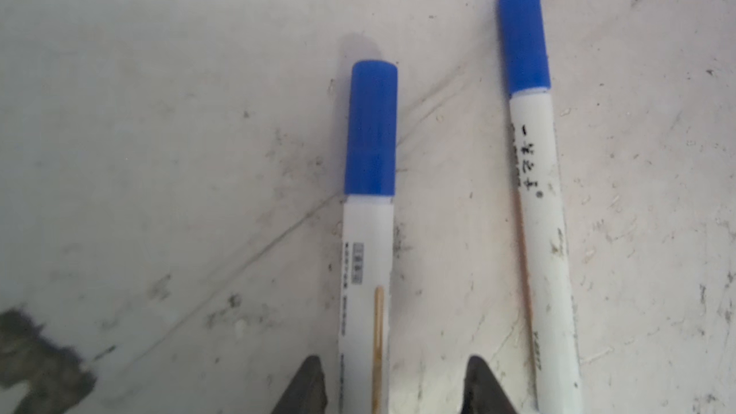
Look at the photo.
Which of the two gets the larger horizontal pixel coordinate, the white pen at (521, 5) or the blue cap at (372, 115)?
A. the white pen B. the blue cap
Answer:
A
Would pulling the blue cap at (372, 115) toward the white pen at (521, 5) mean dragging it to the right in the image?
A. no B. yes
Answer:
B
